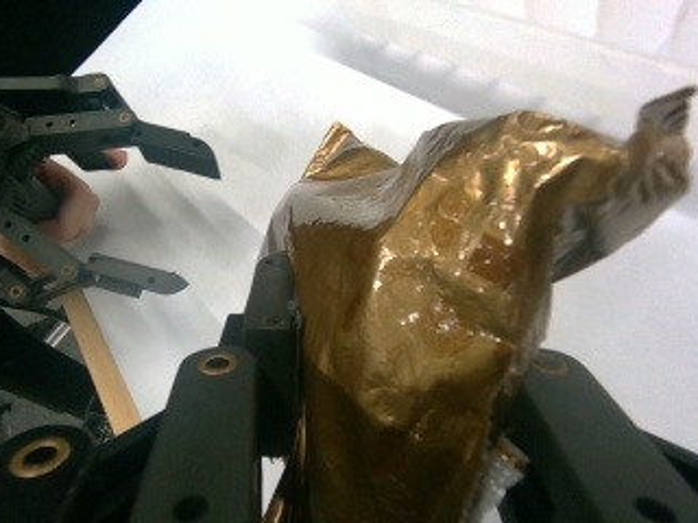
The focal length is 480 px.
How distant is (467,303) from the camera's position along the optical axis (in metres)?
0.062

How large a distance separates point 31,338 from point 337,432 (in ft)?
1.733

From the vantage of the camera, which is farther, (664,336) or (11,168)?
(11,168)

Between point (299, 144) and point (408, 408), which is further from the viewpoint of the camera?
point (299, 144)

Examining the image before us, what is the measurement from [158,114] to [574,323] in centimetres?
30.3

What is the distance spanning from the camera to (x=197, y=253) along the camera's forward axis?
0.269 meters

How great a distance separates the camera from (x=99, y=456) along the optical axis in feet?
0.197

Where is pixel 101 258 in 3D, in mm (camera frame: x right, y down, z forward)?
(-105, -1, 193)

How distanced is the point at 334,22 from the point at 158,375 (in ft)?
0.772

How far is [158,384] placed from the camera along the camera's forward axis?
0.244 meters

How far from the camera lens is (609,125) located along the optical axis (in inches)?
7.84

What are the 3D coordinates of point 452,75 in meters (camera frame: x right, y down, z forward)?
(0.051, -0.094, 0.242)

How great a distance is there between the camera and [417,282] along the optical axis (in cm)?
6.3

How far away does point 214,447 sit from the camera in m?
0.056

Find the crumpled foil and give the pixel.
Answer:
(428,317)

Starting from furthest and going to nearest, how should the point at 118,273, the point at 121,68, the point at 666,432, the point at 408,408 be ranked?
the point at 121,68 → the point at 118,273 → the point at 666,432 → the point at 408,408

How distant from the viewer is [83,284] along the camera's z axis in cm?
19.5
